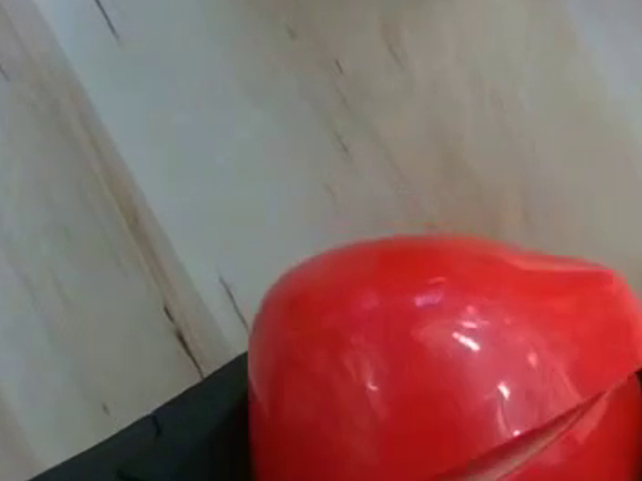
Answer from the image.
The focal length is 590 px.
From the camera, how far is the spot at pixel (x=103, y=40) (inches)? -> I'd say 5.0in.
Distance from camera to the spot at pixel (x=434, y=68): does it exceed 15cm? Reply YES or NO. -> NO
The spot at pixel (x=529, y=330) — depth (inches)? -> Estimated at 2.6in.
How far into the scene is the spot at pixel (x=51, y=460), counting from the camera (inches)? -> That's 4.8in.
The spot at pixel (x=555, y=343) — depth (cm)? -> I'd estimate 6.5cm.
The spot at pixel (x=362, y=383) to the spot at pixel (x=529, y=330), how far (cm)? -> Approximately 2.0cm.
